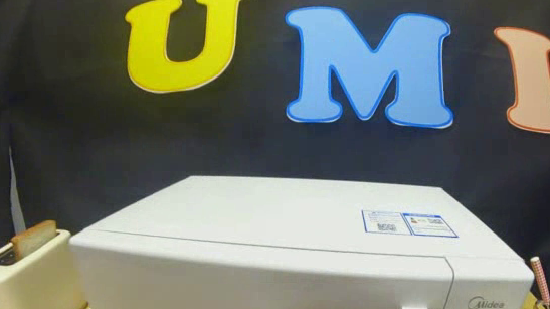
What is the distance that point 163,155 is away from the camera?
2.427 ft

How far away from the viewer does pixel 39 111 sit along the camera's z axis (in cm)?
78.2

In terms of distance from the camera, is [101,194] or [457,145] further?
[101,194]

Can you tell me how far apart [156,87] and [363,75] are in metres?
0.457

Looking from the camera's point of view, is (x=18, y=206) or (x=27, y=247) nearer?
(x=27, y=247)

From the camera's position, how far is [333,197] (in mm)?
379

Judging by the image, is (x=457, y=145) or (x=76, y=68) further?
(x=76, y=68)

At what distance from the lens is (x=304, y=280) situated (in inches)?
8.08

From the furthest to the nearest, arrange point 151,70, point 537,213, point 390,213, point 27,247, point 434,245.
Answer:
1. point 151,70
2. point 537,213
3. point 27,247
4. point 390,213
5. point 434,245

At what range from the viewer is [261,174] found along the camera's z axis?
27.74 inches

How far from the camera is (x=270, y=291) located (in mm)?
211

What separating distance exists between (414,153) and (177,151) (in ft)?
1.682

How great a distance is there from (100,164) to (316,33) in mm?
617

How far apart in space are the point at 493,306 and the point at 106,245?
31.5 cm

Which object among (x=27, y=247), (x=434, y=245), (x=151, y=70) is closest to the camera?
(x=434, y=245)

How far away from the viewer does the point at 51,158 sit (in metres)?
0.789

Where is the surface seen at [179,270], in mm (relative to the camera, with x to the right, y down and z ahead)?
(-73, 95, 224)

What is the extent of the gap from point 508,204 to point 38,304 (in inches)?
36.58

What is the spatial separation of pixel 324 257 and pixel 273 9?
65.7 centimetres

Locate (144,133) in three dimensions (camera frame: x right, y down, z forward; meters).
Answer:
(-0.306, -0.072, 0.744)

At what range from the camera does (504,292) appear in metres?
0.178

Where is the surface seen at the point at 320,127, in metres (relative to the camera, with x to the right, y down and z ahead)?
(0.091, -0.067, 0.676)

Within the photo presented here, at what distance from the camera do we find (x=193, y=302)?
22.6 centimetres
